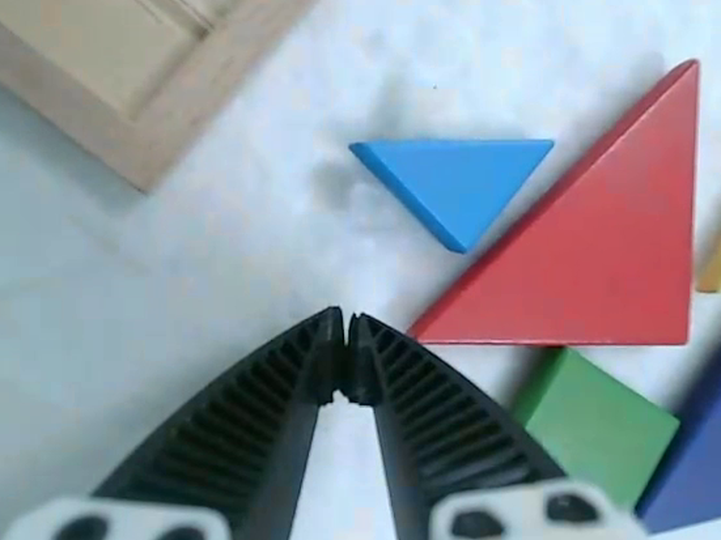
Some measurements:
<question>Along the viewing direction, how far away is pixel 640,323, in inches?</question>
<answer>5.5 in</answer>
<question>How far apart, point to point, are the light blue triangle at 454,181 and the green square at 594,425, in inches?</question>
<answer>2.6 in</answer>
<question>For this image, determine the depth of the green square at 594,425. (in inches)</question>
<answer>5.4 in</answer>
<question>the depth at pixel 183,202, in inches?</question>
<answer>5.1 in</answer>
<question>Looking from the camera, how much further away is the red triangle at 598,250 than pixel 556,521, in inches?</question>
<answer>2.4 in</answer>
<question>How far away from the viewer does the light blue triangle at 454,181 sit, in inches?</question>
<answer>5.0 in</answer>
